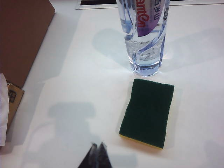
real length of the sponge seen at (x=147, y=112)	0.099 metres
the sponge seen at (x=147, y=112) depth estimate	0.257 metres
the sponge seen at (x=147, y=112) width	0.066 metres
true distance the bottle seen at (x=144, y=39) to the sponge seen at (x=147, y=112)	0.116 metres
